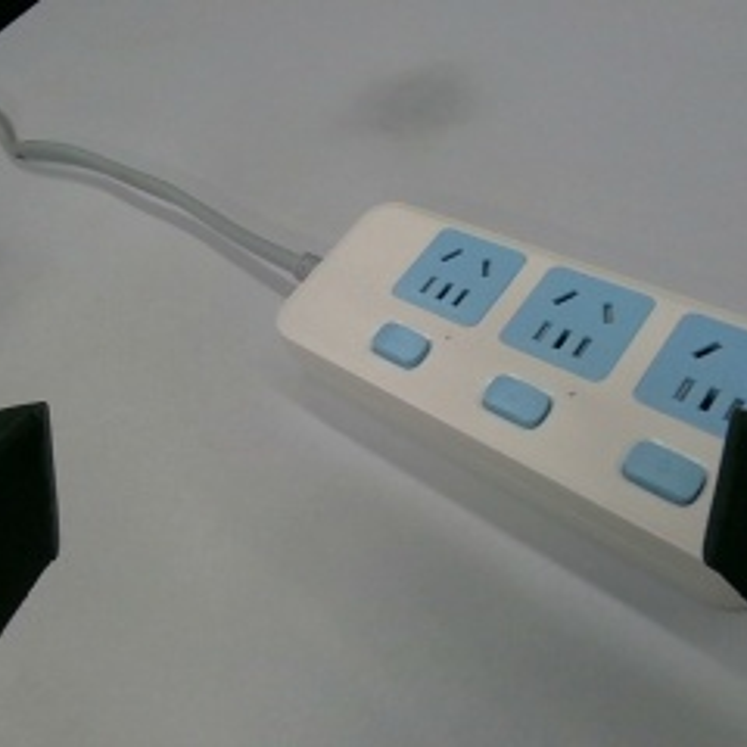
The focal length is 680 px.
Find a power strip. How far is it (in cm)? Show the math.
Position in the image: (571, 375)
Endpoints: (505, 488), (623, 279)
Apparent size = √((623 − 505)² + (488 − 279)²) = 240 px
Real size ≈ 7.3 cm
Distance = focal length × real size ÷ apparent size = 680 × 7.3 ÷ 240 = 20.7 cm
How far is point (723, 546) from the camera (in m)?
0.089
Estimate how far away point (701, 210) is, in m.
0.243
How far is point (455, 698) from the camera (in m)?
0.181
